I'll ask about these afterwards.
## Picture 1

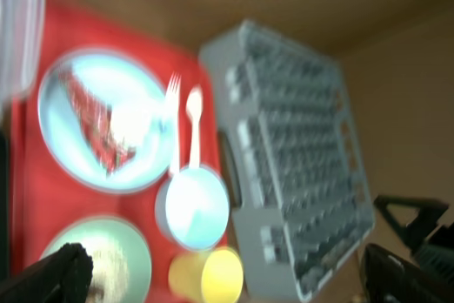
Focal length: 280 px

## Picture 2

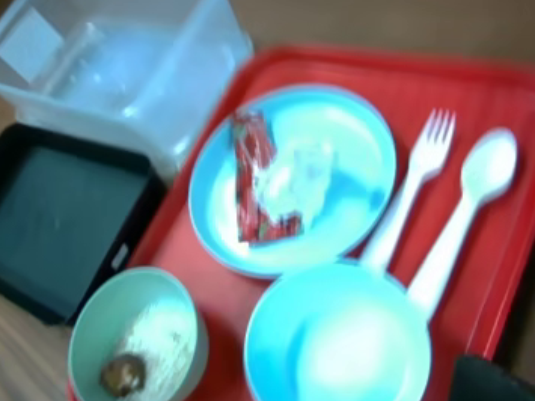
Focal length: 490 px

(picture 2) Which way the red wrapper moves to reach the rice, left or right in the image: left.
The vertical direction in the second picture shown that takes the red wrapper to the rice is down.
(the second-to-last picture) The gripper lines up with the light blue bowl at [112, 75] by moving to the left.
